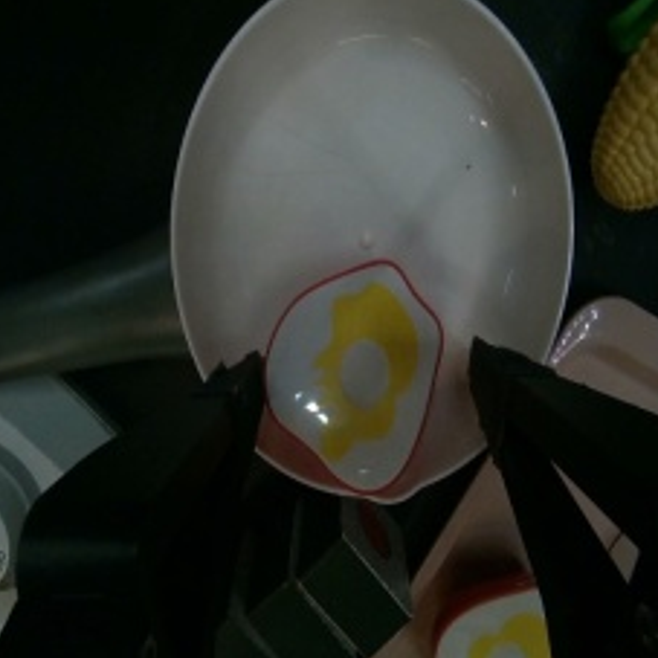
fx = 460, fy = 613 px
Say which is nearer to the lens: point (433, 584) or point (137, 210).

Point (137, 210) is in front.

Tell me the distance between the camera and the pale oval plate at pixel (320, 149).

The depth is 146 millimeters.

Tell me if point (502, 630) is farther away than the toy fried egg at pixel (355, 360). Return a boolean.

true

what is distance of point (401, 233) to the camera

That's 150 millimeters.

